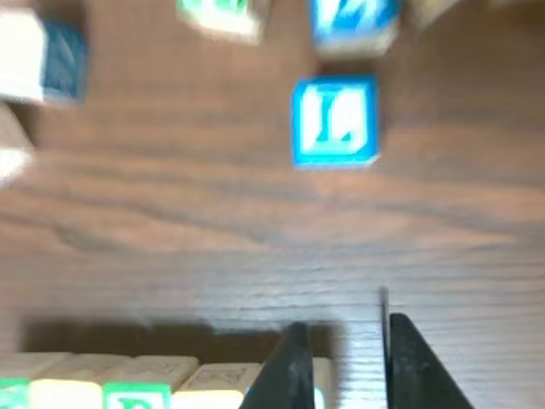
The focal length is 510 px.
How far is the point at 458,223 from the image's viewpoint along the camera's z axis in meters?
0.209

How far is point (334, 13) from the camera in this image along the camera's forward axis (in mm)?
187

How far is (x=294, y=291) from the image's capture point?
229 mm

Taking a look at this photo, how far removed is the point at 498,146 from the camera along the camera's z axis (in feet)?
0.667

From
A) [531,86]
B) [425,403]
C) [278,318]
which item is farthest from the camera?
[278,318]

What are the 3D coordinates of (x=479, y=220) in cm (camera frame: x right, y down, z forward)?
(8.7, 0.7, 20.7)

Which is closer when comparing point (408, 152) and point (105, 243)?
point (408, 152)

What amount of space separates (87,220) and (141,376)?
0.077m

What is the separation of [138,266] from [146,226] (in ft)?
0.061

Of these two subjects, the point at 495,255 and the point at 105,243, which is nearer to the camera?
the point at 495,255

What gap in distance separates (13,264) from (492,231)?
223mm

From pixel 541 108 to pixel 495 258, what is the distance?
0.065 meters

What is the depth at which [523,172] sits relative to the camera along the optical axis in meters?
0.201

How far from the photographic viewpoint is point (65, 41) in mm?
230

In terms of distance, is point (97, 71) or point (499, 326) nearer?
point (499, 326)

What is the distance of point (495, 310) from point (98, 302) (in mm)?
179

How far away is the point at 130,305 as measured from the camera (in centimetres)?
24.9

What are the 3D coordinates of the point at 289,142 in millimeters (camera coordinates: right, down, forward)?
(8, -27, 226)

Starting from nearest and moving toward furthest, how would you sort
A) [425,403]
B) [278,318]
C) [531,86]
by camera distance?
[425,403] < [531,86] < [278,318]

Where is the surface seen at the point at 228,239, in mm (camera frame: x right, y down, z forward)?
(-19, 15, 235)

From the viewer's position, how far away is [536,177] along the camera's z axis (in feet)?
0.657

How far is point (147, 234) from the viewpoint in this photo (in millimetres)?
245

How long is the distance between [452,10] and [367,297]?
0.420 feet
